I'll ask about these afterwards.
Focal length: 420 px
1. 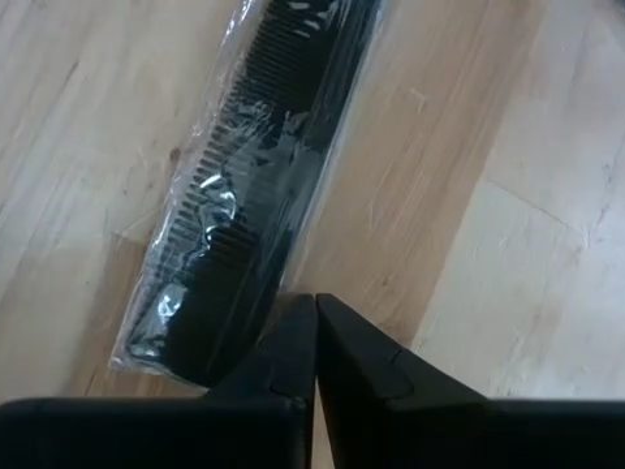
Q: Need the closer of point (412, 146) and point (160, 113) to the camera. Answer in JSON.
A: {"answer": "point (160, 113)"}
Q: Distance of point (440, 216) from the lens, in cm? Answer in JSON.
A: {"answer_cm": 13}
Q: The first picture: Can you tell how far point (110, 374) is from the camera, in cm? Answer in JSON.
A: {"answer_cm": 10}
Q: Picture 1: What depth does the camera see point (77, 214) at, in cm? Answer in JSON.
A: {"answer_cm": 10}
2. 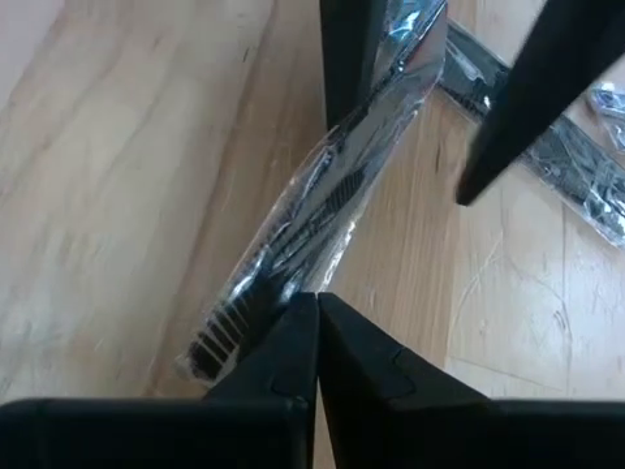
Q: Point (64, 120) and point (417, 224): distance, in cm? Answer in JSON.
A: {"answer_cm": 8}
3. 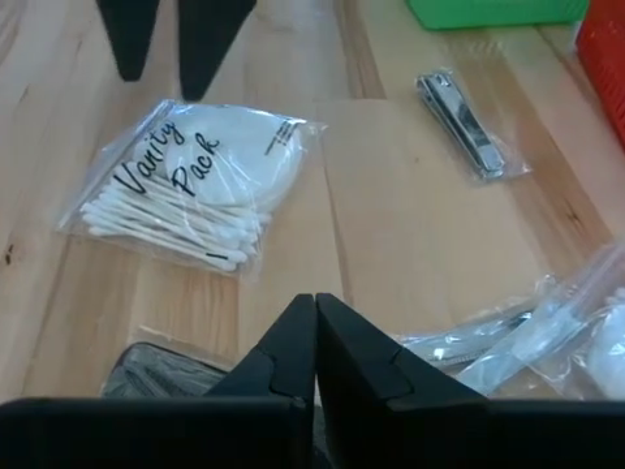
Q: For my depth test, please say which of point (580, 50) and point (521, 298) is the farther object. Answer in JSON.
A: {"answer": "point (580, 50)"}
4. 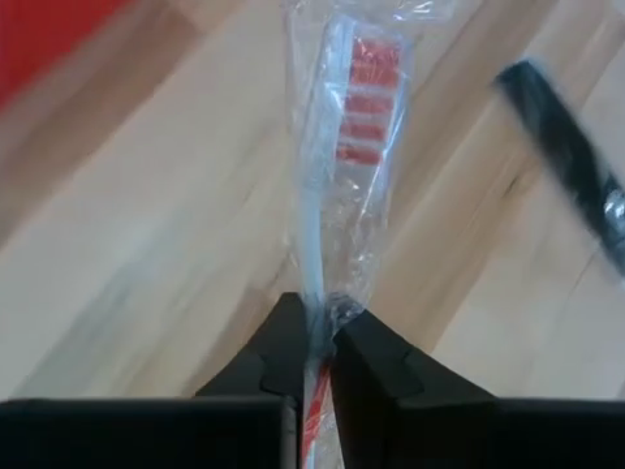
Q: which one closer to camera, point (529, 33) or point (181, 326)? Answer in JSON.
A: {"answer": "point (181, 326)"}
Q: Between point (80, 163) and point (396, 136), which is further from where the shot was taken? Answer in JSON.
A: {"answer": "point (396, 136)"}
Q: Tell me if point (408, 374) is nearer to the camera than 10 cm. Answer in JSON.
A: {"answer": true}
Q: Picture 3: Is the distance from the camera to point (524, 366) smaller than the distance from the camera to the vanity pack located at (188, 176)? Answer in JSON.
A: {"answer": true}
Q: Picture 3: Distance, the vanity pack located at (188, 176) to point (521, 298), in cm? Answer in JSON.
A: {"answer_cm": 16}
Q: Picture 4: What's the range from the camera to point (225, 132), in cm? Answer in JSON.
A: {"answer_cm": 20}
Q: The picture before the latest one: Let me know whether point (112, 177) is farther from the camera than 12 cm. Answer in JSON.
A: {"answer": true}
